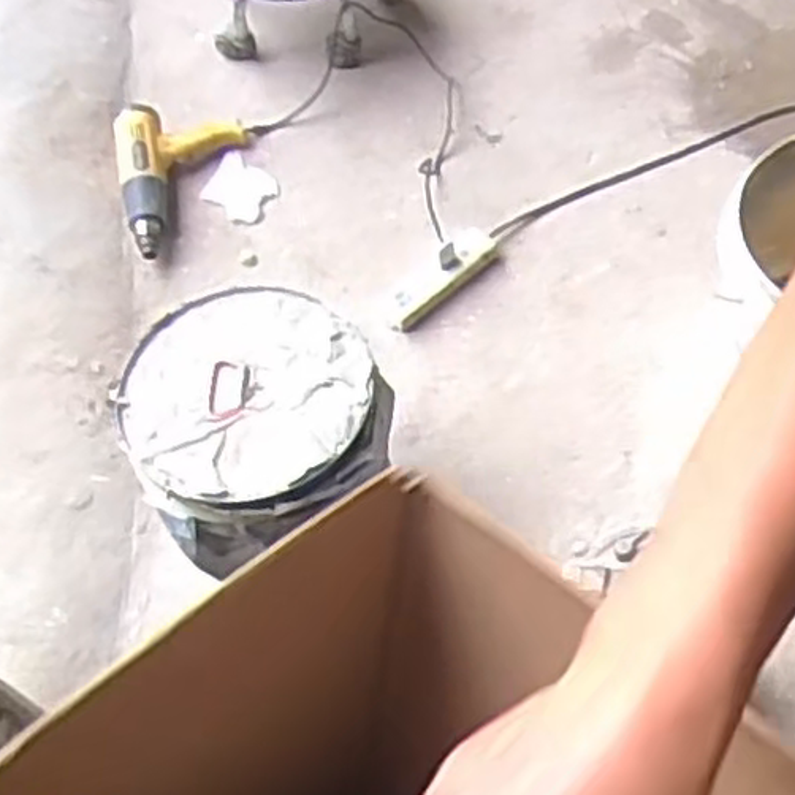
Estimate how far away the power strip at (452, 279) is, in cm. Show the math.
Opposite edges: (391, 325), (496, 239)
Actual size ≈ 20.2 cm
Size in pixels = √((496 - 391)² + (325 - 239)²) = 136 px
Focal length ≈ 1080 px
Distance from the camera = focal length × actual size / size in pixels = 1080 × 20.2 / 136 = 160.4 cm
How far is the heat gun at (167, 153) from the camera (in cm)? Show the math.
Opposite edges: (146, 104), (146, 260)
Actual size ≈ 24.5 cm
Size in pixels = 260 - 104 = 156 px
Distance from the camera = focal length × actual size / size in pixels = 1080 × 24.5 / 156 = 169.6 cm
